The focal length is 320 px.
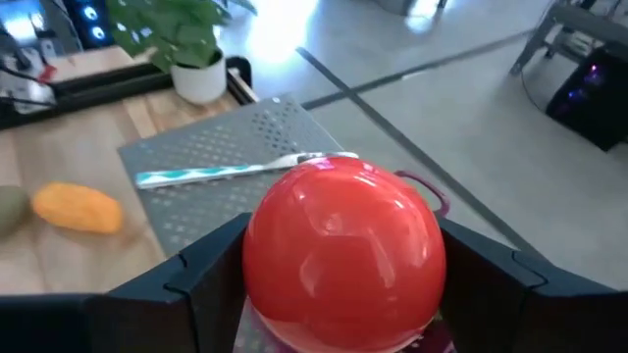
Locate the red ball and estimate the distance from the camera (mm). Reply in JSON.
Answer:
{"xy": [341, 239], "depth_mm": 70}

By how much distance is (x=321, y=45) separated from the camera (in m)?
2.494

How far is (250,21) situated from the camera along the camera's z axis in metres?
2.627

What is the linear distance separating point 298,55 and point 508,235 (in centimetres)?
178.0

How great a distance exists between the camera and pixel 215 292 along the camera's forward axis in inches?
2.80

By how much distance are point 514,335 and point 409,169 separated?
5.748 ft

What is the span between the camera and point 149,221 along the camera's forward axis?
0.289 meters

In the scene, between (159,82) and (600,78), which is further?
(600,78)

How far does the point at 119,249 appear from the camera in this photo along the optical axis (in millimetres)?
405

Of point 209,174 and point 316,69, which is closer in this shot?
point 209,174

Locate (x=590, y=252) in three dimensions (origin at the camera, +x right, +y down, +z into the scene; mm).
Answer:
(1330, 371, 1511)

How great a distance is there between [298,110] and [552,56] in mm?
3205

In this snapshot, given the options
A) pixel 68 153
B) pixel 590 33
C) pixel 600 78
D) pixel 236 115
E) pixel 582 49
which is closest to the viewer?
pixel 236 115

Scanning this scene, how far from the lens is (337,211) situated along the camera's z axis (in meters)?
0.073

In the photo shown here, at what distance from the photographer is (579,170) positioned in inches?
73.96

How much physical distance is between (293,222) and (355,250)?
1.5 centimetres

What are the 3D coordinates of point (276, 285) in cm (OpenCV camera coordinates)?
(-0.8, 2.5, 7.3)

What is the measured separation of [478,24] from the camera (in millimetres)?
3046
